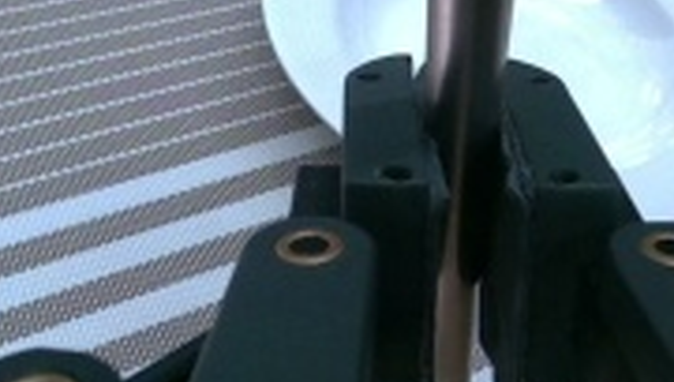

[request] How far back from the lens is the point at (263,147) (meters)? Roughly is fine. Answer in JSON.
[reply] {"answer_m": 0.31}
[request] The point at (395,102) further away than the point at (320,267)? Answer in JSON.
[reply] {"answer": true}
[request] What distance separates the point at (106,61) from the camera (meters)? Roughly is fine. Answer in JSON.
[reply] {"answer_m": 0.33}
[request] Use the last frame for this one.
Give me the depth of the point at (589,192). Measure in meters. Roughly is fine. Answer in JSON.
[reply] {"answer_m": 0.08}
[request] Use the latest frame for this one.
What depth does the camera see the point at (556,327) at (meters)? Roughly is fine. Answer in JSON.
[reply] {"answer_m": 0.08}
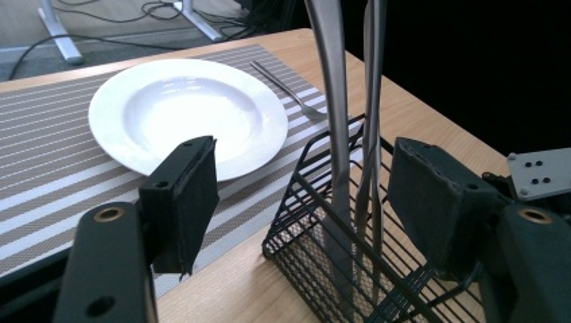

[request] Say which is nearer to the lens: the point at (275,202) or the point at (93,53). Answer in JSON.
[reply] {"answer": "point at (275,202)"}
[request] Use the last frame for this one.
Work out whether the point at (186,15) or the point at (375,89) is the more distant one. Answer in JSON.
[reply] {"answer": "point at (186,15)"}
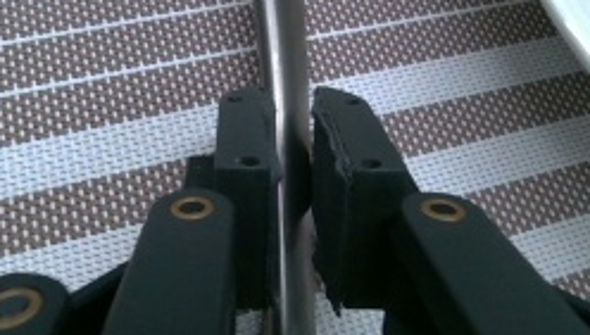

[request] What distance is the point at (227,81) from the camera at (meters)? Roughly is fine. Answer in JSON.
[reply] {"answer_m": 0.12}
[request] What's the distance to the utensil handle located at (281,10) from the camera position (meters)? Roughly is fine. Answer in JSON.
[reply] {"answer_m": 0.10}
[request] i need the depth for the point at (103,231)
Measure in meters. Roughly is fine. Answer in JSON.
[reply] {"answer_m": 0.10}
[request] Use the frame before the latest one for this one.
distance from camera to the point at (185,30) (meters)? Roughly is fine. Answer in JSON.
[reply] {"answer_m": 1.89}
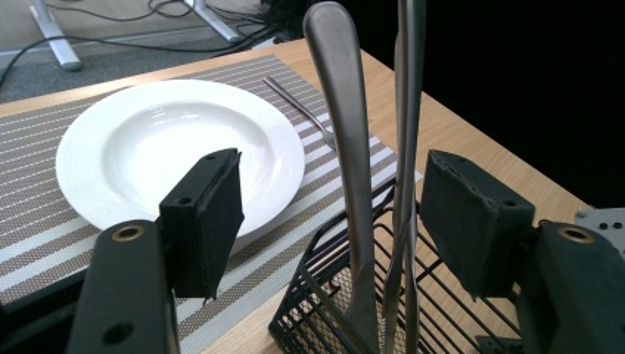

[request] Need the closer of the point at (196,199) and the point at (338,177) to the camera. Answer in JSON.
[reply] {"answer": "point at (196,199)"}
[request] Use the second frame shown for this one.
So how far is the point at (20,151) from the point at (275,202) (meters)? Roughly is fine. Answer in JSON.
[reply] {"answer_m": 0.25}
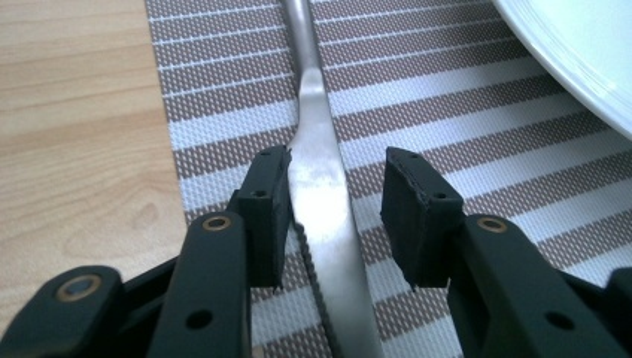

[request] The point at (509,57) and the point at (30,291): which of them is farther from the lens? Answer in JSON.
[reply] {"answer": "point at (509,57)"}
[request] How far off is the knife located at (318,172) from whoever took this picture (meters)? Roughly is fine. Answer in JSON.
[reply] {"answer_m": 0.10}
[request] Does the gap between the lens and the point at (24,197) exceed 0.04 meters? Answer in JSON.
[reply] {"answer": true}
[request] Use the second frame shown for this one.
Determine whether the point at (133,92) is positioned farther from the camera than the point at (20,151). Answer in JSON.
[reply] {"answer": true}
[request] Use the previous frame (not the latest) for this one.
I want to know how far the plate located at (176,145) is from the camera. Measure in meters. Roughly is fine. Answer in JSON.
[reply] {"answer_m": 0.33}
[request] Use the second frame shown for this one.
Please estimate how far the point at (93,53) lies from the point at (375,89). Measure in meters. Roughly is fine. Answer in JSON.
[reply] {"answer_m": 1.78}
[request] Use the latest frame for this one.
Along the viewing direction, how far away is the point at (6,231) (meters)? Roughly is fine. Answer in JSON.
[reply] {"answer_m": 0.10}
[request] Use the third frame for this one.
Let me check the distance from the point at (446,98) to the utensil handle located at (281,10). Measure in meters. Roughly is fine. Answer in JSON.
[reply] {"answer_m": 0.05}
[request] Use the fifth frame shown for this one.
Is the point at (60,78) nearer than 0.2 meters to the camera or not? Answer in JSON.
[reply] {"answer": true}
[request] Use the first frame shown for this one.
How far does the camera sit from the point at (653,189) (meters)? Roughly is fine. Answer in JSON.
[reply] {"answer_m": 0.28}
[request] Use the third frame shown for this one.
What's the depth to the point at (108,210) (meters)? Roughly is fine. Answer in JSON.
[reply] {"answer_m": 0.10}
